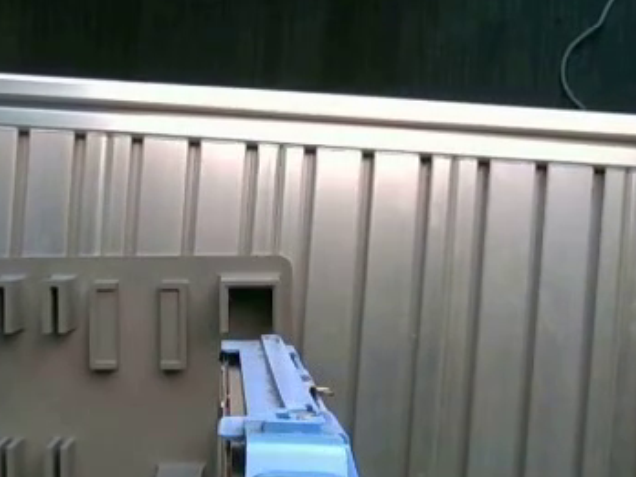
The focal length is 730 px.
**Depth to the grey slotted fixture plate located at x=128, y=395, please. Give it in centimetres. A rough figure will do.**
approx. 48 cm

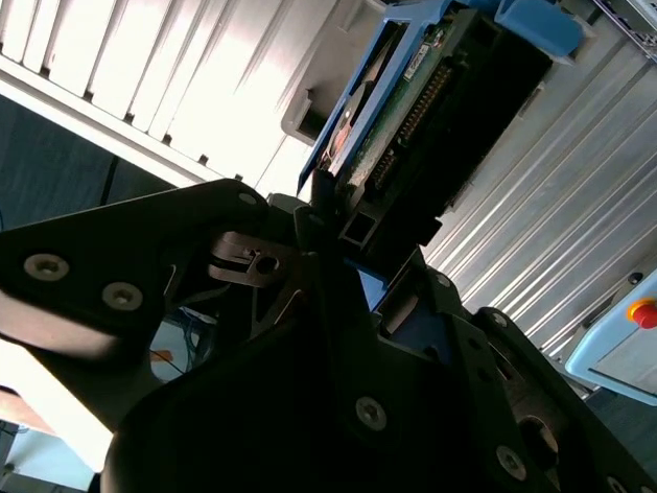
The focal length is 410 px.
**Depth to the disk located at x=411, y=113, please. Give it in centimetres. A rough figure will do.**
approx. 11 cm

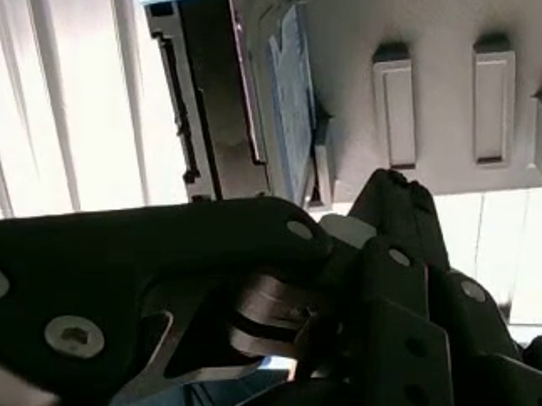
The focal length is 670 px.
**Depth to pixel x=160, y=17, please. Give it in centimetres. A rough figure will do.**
approx. 17 cm

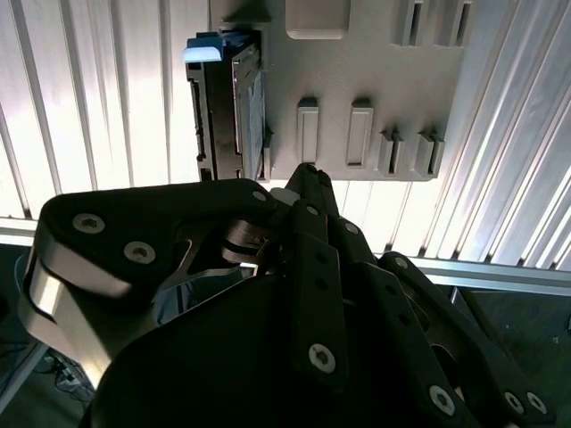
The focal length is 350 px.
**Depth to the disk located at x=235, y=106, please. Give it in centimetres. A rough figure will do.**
approx. 17 cm

